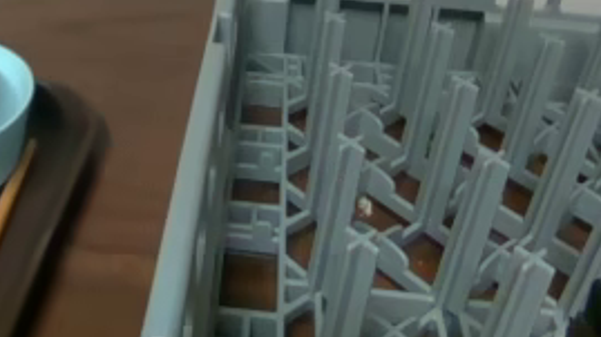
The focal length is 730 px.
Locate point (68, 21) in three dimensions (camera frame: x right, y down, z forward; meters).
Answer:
(-0.174, -0.110, 0.518)

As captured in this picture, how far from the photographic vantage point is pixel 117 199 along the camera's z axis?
369 mm

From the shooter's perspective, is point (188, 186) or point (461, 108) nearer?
point (188, 186)

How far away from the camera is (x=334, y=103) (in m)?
0.322

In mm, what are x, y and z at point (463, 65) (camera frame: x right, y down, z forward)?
(101, -66, 470)

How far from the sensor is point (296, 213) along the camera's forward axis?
1.174ft

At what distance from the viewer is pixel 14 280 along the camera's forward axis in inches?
12.23

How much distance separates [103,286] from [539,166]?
25.4 centimetres

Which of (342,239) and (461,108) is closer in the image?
(342,239)

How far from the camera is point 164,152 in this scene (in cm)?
40.6

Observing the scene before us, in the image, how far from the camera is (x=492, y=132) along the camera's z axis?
466 mm

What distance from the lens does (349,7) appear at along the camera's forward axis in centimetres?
46.7

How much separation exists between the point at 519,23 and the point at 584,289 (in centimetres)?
18.2

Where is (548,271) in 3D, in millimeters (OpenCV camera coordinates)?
(71, 29, 226)

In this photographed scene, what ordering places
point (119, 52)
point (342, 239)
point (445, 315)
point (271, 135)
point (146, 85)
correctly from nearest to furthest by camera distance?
point (342, 239), point (445, 315), point (271, 135), point (146, 85), point (119, 52)

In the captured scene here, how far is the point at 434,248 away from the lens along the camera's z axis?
36.2cm

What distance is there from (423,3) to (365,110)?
0.088 m

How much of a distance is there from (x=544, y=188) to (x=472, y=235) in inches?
3.29

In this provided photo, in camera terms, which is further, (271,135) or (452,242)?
(271,135)

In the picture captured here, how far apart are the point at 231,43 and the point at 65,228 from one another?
121 millimetres

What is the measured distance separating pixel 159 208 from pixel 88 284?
60mm

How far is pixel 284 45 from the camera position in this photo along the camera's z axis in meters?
0.468

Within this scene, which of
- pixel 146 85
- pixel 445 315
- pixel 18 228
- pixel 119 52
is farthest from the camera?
pixel 119 52
